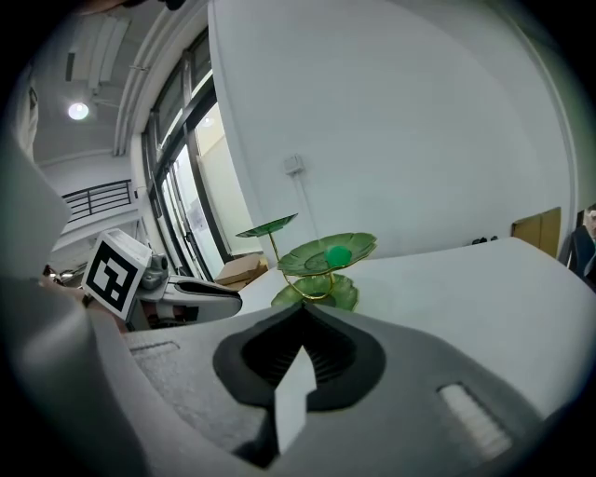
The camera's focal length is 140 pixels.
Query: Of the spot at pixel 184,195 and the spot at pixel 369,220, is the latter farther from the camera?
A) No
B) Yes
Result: A)
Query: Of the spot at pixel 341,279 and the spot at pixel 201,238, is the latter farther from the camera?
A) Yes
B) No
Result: A)
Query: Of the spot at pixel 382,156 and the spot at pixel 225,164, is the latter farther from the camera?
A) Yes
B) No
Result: A)
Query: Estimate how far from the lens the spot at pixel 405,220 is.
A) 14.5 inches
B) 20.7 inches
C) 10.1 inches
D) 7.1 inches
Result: B)
